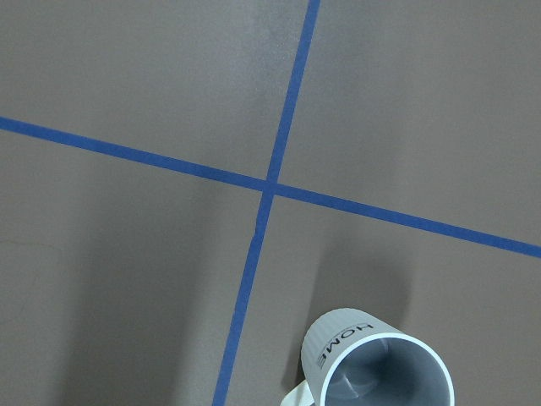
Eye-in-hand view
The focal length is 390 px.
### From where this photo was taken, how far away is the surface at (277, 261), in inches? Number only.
12.8

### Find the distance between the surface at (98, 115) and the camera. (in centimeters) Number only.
32.3

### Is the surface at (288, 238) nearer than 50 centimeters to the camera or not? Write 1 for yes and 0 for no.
1

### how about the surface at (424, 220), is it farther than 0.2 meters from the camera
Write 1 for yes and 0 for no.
1

